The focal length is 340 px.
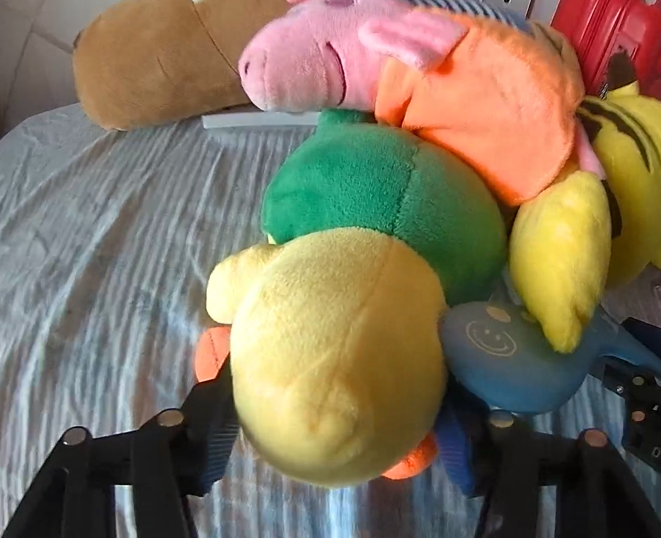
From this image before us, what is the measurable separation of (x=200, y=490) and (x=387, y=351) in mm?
60

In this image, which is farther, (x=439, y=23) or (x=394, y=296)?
(x=439, y=23)

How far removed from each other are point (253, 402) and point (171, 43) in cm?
24.6

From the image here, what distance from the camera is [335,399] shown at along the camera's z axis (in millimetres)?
77

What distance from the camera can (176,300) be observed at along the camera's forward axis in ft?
0.629

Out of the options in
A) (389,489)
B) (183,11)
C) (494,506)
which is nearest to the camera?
(494,506)

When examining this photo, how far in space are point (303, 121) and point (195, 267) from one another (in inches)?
6.69

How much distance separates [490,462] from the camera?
65 millimetres

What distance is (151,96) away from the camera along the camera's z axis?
22.3 cm

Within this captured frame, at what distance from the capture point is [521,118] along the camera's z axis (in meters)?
0.121

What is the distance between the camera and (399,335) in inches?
3.64

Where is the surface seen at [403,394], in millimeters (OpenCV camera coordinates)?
(20, 34, 87)

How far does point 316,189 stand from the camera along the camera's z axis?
0.138 metres

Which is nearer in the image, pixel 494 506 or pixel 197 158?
pixel 494 506

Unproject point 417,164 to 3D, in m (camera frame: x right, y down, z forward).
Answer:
(0.036, -0.043, 0.135)

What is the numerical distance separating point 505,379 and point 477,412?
1.7 centimetres

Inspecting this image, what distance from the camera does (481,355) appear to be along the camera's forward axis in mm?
95
